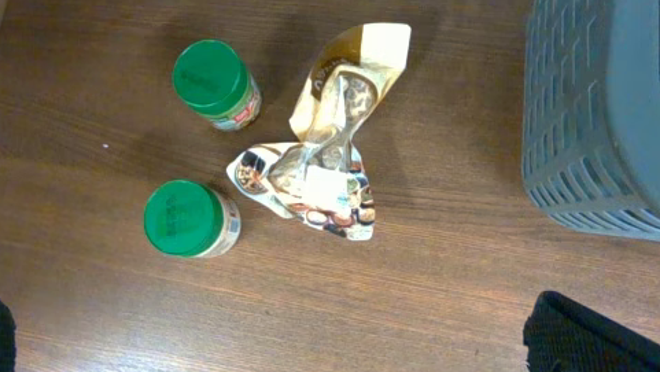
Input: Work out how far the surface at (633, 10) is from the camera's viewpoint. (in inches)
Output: ~6.9in
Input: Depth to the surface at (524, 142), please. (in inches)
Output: ~16.2in
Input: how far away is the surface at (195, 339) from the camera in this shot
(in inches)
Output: ~17.4in
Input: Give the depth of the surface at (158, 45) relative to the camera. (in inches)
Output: ~19.6in
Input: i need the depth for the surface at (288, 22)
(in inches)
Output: ~19.1in
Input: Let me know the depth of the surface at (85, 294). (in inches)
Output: ~18.1in
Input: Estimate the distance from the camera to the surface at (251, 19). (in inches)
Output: ~19.3in
